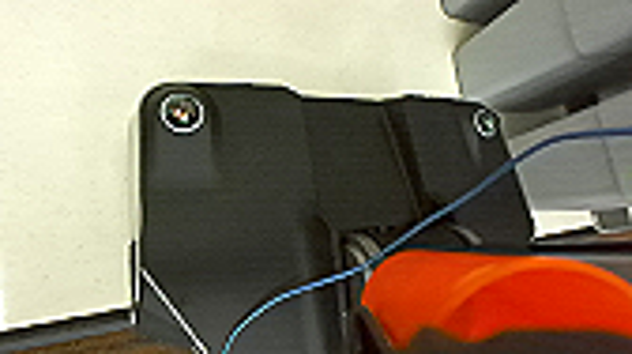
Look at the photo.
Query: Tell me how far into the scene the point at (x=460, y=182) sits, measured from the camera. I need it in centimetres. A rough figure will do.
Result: around 60 cm
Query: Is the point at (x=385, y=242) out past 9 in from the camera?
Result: yes
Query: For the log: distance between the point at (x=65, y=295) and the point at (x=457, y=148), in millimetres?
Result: around 750 mm
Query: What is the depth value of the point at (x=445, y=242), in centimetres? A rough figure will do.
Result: around 44 cm
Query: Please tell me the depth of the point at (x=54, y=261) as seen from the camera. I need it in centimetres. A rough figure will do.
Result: around 61 cm
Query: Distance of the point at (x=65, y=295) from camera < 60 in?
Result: yes
